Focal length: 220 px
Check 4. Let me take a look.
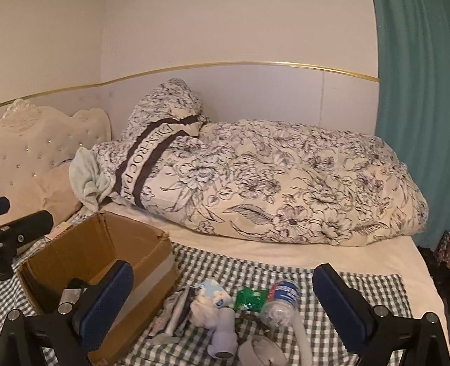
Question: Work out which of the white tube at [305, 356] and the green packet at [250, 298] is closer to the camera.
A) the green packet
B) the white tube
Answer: B

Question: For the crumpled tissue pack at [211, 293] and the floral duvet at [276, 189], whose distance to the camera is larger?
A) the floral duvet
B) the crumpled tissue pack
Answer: A

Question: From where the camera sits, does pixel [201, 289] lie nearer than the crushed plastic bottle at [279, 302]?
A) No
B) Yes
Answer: A

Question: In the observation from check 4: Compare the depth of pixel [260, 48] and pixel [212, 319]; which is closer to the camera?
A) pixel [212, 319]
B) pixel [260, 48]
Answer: A

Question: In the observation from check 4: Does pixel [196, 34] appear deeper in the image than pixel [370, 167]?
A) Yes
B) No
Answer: A

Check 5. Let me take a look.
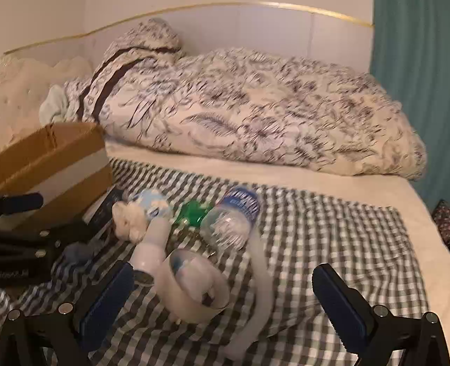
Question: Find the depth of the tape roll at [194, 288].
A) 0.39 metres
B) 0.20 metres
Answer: B

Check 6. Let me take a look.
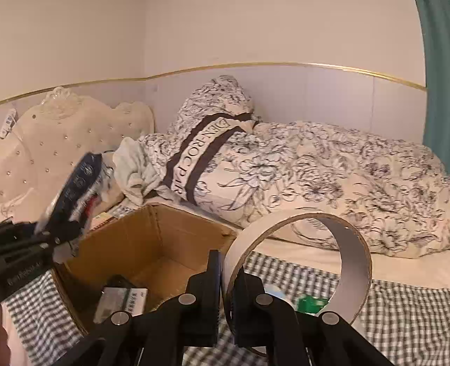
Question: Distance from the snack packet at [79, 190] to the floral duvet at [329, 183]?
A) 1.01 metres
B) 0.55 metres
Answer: B

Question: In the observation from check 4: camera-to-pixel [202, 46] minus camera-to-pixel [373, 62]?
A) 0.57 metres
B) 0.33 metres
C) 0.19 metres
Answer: B

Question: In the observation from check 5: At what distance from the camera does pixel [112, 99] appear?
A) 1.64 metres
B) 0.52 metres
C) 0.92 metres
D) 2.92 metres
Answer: B

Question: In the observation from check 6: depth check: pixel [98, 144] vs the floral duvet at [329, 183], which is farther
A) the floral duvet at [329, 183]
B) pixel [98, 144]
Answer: B

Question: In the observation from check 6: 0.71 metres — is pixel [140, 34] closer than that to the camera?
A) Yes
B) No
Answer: B

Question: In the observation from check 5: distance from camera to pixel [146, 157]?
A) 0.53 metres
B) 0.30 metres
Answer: A

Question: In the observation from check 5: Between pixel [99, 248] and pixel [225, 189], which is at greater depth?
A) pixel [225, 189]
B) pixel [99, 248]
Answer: A

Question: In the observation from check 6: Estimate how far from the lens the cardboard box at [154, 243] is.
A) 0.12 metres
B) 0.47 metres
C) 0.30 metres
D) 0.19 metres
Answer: B

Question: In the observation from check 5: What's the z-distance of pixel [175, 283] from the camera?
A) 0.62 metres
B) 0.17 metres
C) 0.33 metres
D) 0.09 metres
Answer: B

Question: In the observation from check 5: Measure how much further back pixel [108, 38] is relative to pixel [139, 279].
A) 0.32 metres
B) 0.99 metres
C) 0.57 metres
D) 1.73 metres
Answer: B

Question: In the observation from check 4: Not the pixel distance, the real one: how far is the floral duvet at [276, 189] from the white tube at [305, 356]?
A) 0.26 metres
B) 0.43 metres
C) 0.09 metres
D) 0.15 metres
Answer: B

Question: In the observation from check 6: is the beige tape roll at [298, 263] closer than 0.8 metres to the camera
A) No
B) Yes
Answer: B

